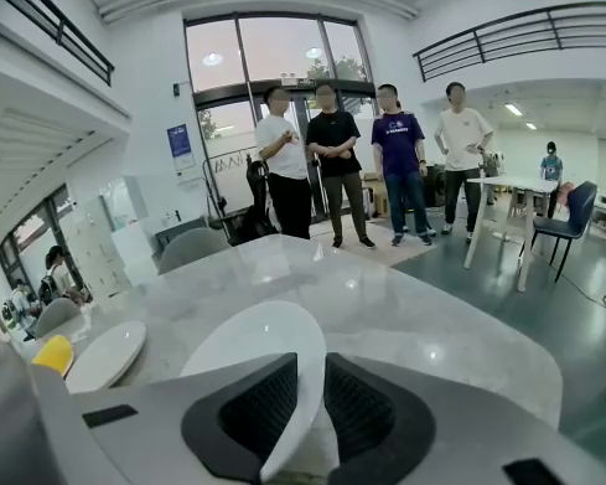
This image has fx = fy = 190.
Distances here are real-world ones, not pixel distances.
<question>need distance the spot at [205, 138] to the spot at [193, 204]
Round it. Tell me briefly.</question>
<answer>The distance is about 1.1 meters.</answer>
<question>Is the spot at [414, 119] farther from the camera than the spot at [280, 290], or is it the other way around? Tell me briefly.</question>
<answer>That would be the spot at [414, 119].</answer>
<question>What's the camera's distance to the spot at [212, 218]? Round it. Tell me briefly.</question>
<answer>Roughly 2.8 meters from the viewpoint.</answer>
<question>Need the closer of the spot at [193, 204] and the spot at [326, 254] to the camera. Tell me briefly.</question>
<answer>The spot at [326, 254] is nearer.</answer>
